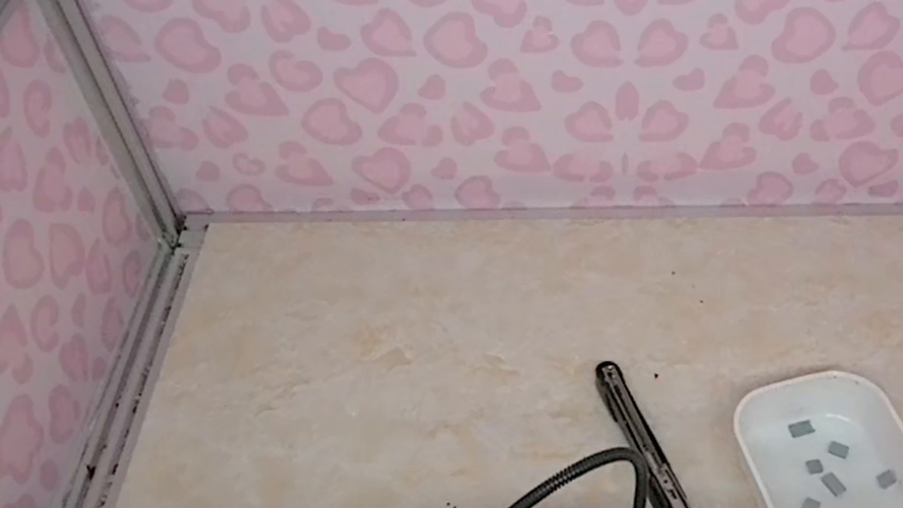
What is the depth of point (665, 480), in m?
0.962
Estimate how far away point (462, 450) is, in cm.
101.7
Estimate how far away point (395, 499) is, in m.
0.992
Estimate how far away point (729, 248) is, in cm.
119.7
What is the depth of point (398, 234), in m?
1.223
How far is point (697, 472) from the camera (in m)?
0.996
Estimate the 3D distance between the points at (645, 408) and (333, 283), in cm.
42.0
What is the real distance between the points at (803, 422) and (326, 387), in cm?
52.4
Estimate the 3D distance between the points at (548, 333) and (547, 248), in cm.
13.3
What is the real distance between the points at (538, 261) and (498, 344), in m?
0.133
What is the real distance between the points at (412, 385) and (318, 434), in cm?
11.4
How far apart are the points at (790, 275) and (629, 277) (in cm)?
19.6
